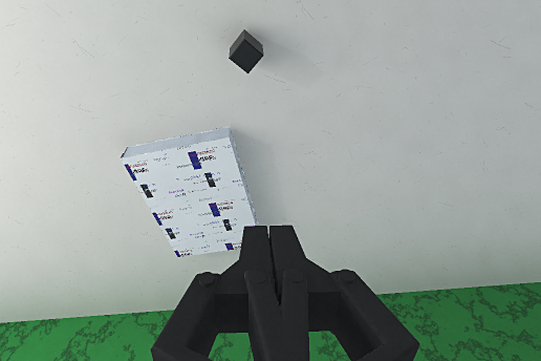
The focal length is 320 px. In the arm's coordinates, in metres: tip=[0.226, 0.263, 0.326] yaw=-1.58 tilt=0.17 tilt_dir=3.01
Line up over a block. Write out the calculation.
Block: pixel (245, 51)
Going straight down, the gripper lands at: (251, 21)
Error right in the picture ≈ -0.007 m
Error up in the picture ≈ -0.022 m
Picture right, in the arm's axes = (cos(yaw), sin(yaw)) = (cos(-1.58), sin(-1.58)) = (-0.009, -1.000)
Picture up, in the arm's axes = (-sin(yaw), cos(yaw)) = (1.000, -0.009)
Move = error right × picture right + error up × picture up = -0.007 × (-0.009, -1.000) + (-0.022) × (1.000, -0.009) = (-0.022, 0.007) m
New position = tip + move = (0.226, 0.263) + (-0.022, 0.007) = (0.204, 0.270) m
Length of the move = √((-0.022)² + 0.007²) = 0.023 m
Lined up before moving (within 0.02 m)? 0.023 ≥ 0.02, so no
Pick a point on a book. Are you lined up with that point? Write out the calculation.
Book: pixel (194, 190)
Going straight down, the gripper lands at: (251, 21)
Error right in the picture ≈ -0.091 m
Error up in the picture ≈ -0.242 m
Picture right, in the arm's axes = (cos(yaw), sin(yaw)) = (cos(-1.58), sin(-1.58)) = (-0.009, -1.000)
Picture up, in the arm's axes = (-sin(yaw), cos(yaw)) = (1.000, -0.009)
Move = error right × picture right + error up × picture up = -0.091 × (-0.009, -1.000) + (-0.242) × (1.000, -0.009) = (-0.241, 0.093) m
New position = tip + move = (0.226, 0.263) + (-0.241, 0.093) = (-0.015, 0.356) m
Length of the move = √((-0.241)² + 0.093²) = 0.258 m
Lined up (within 0.02 m)? 0.258 ≥ 0.02, so no
